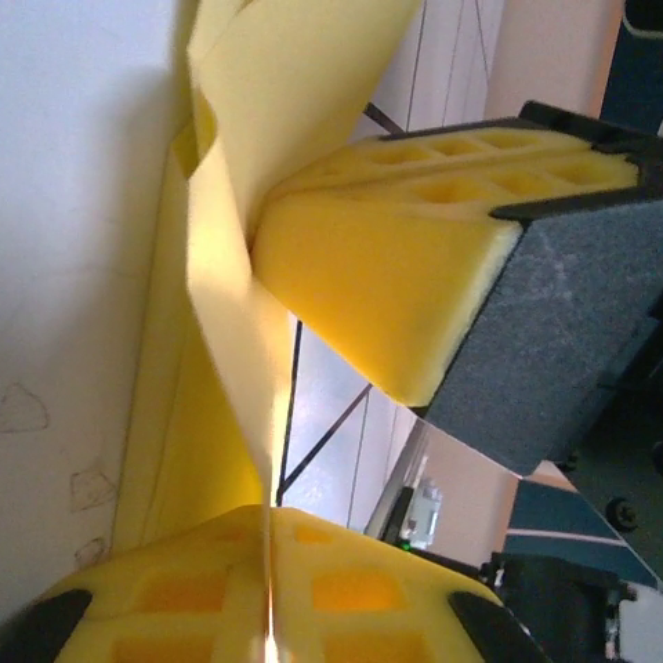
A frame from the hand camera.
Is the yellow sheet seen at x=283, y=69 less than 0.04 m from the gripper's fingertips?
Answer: no
